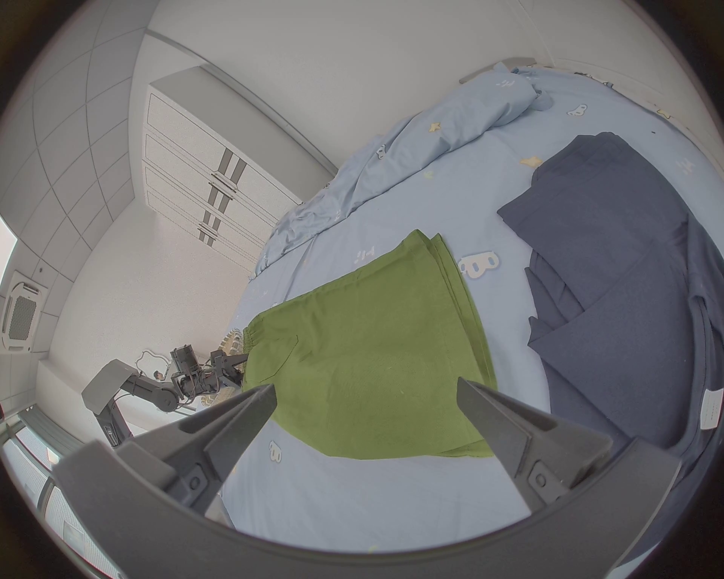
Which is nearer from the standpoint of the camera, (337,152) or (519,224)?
(519,224)

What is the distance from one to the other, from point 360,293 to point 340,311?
4.6cm

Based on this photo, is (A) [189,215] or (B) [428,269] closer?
(B) [428,269]

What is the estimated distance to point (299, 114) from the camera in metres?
1.135

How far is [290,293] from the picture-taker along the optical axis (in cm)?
57.8

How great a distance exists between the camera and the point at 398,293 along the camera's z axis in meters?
0.261

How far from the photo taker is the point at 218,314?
2698mm

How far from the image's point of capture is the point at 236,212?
1.449m

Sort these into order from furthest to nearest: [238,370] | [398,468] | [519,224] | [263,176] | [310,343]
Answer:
[263,176] → [238,370] → [310,343] → [519,224] → [398,468]

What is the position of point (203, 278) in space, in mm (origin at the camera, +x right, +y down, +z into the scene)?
(-2277, -169, 2344)

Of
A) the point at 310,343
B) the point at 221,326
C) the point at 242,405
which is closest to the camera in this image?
the point at 242,405

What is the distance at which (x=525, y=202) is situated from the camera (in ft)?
0.607

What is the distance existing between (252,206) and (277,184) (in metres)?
0.372

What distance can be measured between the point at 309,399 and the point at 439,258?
24.2cm

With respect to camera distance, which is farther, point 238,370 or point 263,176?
point 263,176

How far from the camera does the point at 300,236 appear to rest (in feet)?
2.534

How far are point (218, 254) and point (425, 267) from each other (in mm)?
2690

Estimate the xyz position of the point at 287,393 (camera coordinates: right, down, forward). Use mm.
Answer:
(-103, 143, 243)

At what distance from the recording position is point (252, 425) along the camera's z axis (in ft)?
0.204

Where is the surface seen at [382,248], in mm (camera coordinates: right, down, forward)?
(40, -78, 360)

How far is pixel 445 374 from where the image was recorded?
145 mm

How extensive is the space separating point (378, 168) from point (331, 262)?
0.300 metres

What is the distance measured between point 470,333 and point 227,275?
3.028 meters
